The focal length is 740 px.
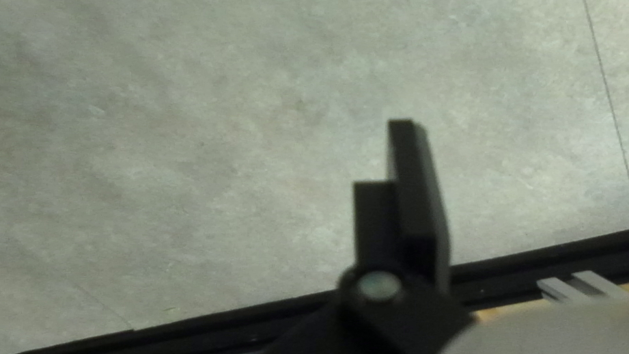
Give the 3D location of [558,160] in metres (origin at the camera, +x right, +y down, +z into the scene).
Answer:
(0.109, -0.007, 0.323)

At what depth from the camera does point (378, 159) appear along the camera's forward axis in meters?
0.332

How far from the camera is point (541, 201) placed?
346 millimetres

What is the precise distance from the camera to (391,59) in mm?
285

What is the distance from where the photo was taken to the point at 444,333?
0.088m

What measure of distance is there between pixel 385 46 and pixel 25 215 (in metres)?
0.210

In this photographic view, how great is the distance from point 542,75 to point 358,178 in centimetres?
9.9

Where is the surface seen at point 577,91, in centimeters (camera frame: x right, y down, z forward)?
(10.6, -3.4, 29.0)

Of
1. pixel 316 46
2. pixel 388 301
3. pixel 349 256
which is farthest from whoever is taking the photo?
pixel 349 256

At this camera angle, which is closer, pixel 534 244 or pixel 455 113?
pixel 455 113

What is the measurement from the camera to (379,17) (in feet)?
0.884

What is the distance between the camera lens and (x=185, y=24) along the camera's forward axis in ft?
0.917

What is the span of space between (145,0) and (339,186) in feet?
0.416

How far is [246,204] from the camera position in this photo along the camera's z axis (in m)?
0.364

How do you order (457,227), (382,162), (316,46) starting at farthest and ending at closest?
1. (457,227)
2. (382,162)
3. (316,46)

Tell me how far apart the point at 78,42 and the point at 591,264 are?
257 mm

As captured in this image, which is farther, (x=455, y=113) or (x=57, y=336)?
(x=57, y=336)

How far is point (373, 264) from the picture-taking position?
115 millimetres

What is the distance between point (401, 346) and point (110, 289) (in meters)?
0.361

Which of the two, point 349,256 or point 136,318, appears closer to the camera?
point 349,256

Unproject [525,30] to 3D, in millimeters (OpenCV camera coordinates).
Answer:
(79, -55, 268)

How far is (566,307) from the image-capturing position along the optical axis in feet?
0.269

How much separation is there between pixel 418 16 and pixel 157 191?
160 millimetres
